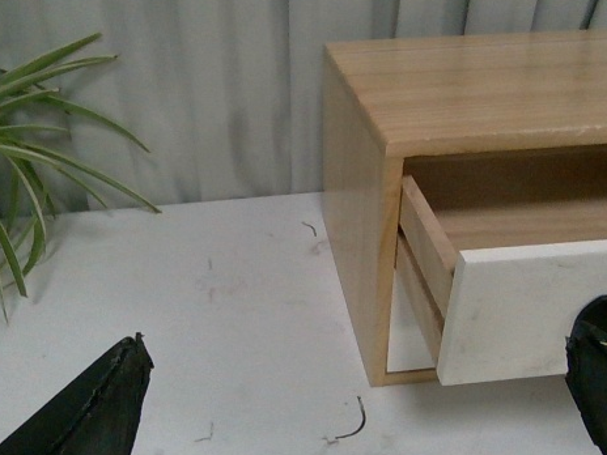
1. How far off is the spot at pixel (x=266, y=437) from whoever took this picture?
37.6 cm
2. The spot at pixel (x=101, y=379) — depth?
8.2 cm
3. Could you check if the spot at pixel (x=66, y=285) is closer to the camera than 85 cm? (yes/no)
yes
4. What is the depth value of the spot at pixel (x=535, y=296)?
22.6 cm
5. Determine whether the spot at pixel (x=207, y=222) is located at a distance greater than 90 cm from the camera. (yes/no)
no
